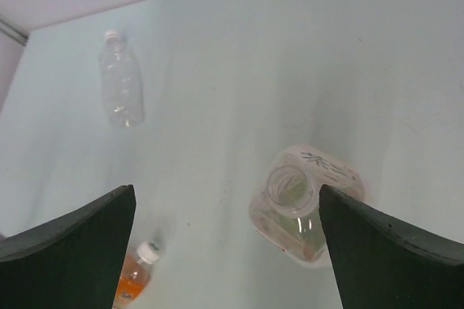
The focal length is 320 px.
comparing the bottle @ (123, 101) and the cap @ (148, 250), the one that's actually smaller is the cap.
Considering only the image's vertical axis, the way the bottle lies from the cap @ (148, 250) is up.
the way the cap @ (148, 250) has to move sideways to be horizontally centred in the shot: right.
